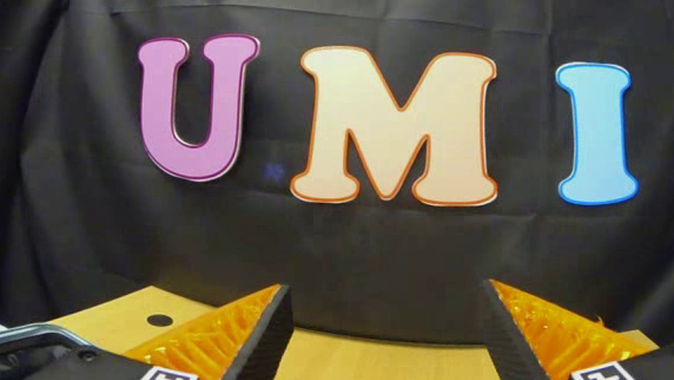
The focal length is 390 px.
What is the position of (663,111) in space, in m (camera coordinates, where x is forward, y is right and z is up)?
(0.575, 0.702, 0.155)

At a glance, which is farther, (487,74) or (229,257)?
(229,257)

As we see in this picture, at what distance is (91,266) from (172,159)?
45.6 centimetres

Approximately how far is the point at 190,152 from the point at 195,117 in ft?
0.263

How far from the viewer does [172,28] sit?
2.322ft

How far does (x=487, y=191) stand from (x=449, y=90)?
23.0 centimetres

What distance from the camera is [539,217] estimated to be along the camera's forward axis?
657 millimetres

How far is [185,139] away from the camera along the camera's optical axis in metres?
0.723

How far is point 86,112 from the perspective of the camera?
2.485ft

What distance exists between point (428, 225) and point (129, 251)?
27.08 inches

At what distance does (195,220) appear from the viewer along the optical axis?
749 millimetres

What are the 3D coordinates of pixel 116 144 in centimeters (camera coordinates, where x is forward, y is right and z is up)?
(75.4, -50.7, 9.0)

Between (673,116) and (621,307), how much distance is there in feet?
1.689

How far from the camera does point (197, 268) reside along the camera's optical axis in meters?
0.779

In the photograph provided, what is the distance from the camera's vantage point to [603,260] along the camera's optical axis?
63.8cm

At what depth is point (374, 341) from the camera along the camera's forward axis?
0.741 metres

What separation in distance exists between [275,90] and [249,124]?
8.9cm

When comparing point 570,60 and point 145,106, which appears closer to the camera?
point 570,60

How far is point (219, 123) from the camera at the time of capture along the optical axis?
2.294ft

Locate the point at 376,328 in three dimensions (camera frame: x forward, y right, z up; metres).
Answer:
(0.735, 0.071, -0.328)
